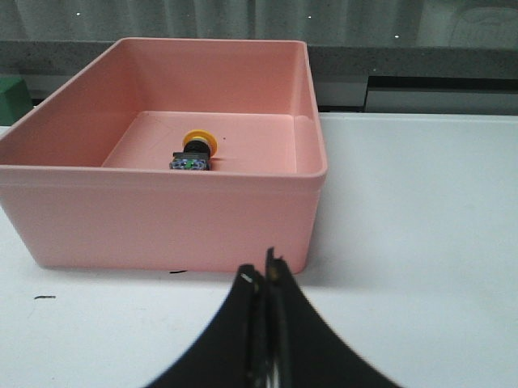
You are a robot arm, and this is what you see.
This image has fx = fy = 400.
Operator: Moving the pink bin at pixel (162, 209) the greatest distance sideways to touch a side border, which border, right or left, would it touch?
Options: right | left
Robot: right
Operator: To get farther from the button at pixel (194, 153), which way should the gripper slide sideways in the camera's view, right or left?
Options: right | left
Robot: right
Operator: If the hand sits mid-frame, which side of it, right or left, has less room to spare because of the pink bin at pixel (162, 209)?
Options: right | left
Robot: left
